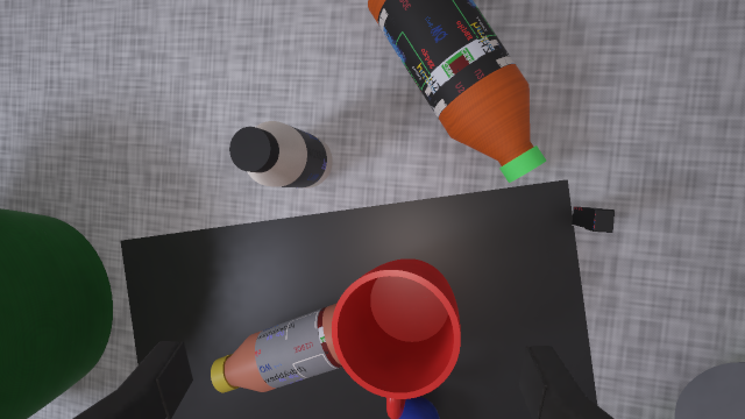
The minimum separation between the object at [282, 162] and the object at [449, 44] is 9 cm.
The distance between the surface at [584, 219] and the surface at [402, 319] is 16 cm.
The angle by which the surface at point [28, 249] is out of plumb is 9 deg.
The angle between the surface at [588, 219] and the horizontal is 90 deg.
